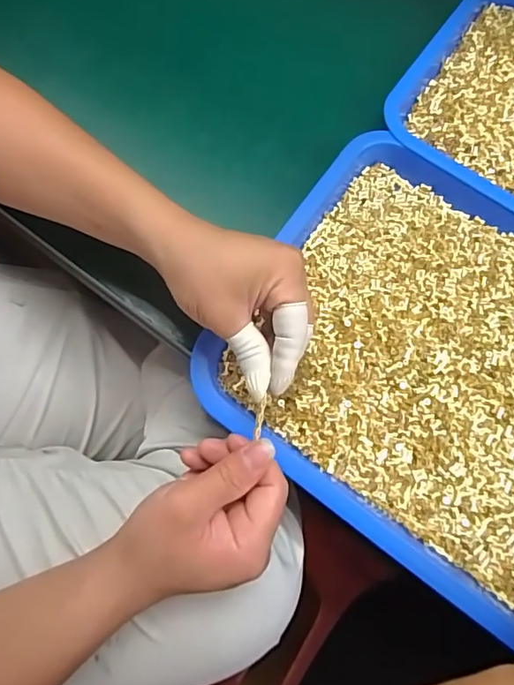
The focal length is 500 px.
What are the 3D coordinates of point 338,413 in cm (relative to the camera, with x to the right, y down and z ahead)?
(6.2, 4.5, 39.1)

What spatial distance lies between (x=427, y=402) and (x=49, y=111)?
35.7 centimetres

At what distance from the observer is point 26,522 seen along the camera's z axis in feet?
1.344

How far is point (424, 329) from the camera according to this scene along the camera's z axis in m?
0.415

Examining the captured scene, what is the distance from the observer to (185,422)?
45.9cm

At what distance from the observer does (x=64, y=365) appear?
50.1cm

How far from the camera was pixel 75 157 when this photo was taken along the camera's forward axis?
0.325 meters

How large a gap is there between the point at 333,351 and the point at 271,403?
0.208 feet

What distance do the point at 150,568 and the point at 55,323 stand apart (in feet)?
0.857

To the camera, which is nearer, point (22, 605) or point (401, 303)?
point (22, 605)

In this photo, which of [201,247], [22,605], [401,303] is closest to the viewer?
[201,247]

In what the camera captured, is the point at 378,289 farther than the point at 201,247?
Yes

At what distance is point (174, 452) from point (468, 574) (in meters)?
0.238

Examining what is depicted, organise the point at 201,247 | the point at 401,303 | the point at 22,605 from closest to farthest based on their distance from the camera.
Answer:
the point at 201,247, the point at 22,605, the point at 401,303

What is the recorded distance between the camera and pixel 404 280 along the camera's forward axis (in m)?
0.425

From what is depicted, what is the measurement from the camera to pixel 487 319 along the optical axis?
1.375 ft

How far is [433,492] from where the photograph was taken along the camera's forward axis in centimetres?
39.7

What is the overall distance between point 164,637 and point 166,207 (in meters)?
0.286

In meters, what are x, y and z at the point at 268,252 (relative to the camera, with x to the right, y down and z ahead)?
(0.008, -0.062, 0.314)

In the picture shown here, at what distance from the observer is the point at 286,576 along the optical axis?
0.411m

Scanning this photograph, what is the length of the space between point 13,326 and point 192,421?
0.618 feet

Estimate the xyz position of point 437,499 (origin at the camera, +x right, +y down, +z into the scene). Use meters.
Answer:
(0.134, 0.106, 0.396)
